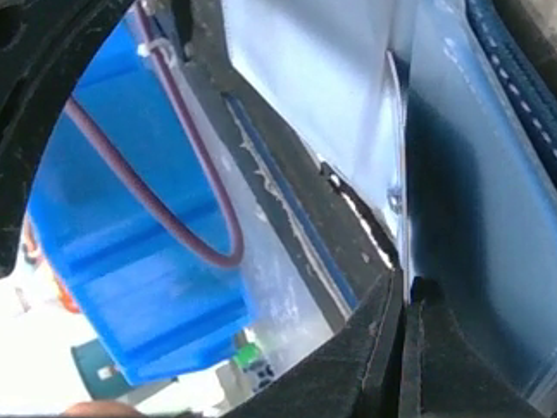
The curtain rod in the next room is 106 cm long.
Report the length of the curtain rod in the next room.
The curtain rod in the next room is 106 cm long.
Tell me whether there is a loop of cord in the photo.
Yes, a reddish-purple cord hangs in a loop on the left side.
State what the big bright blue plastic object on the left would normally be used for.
Holding or storing things
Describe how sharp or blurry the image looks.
The image is fairly soft and low in detail, with a blurry, overexposed background at the lower left.
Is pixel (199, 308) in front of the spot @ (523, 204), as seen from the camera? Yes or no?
no
